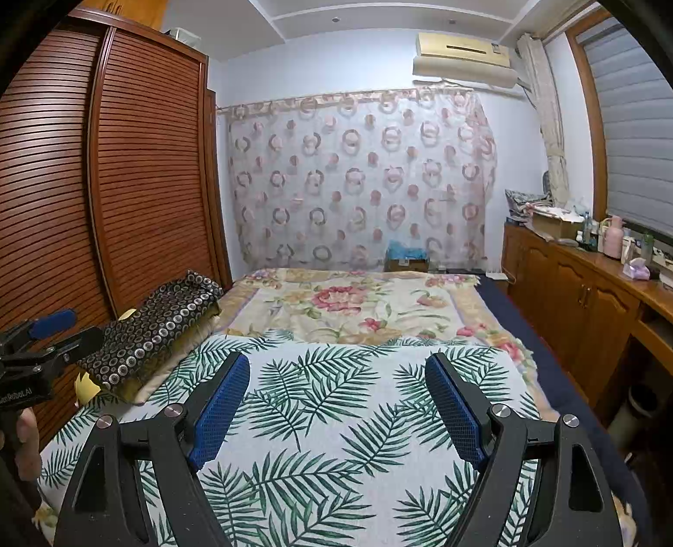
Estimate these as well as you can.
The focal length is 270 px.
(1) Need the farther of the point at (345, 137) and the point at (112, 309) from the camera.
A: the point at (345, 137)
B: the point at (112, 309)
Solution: A: the point at (345, 137)
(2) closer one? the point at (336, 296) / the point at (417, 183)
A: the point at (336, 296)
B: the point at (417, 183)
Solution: A: the point at (336, 296)
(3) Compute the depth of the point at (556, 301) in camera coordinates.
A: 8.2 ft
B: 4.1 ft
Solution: B: 4.1 ft
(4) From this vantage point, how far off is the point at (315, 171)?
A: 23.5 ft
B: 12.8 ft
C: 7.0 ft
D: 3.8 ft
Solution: C: 7.0 ft
